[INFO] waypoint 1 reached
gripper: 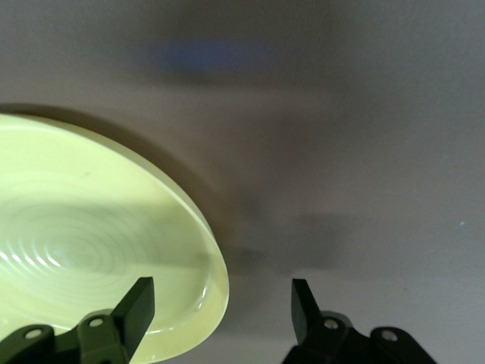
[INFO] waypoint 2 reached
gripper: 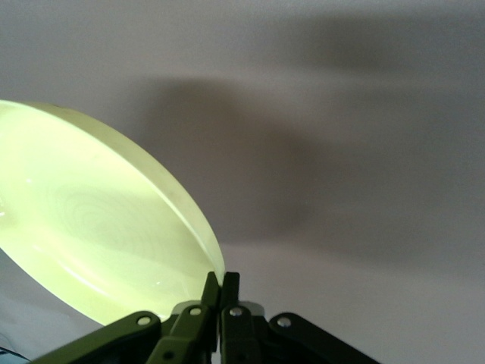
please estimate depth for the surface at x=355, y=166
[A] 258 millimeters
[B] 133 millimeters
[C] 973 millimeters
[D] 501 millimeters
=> [A] 258 millimeters
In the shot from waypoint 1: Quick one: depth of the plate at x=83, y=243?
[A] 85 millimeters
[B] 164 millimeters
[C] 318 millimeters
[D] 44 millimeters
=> [B] 164 millimeters
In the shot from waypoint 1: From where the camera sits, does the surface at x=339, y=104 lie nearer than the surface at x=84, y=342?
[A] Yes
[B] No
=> [B] No
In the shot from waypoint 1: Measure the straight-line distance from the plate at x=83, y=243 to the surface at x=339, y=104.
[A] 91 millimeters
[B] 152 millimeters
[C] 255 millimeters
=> [B] 152 millimeters
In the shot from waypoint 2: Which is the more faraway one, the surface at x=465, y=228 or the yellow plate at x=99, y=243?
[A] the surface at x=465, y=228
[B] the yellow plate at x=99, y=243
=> [A] the surface at x=465, y=228
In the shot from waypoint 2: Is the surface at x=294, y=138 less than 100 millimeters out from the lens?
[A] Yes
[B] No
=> [B] No
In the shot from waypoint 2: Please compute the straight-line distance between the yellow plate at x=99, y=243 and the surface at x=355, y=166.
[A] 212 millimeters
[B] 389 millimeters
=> [A] 212 millimeters
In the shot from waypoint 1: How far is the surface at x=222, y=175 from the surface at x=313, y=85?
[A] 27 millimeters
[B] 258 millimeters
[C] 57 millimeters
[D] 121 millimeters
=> [C] 57 millimeters
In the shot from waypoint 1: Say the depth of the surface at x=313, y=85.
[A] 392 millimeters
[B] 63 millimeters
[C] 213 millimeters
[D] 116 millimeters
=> [D] 116 millimeters
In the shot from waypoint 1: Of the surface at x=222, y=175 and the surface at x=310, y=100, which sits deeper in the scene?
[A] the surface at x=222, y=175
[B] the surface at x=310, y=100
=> [A] the surface at x=222, y=175
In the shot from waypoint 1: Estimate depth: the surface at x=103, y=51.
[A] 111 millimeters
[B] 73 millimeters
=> [A] 111 millimeters
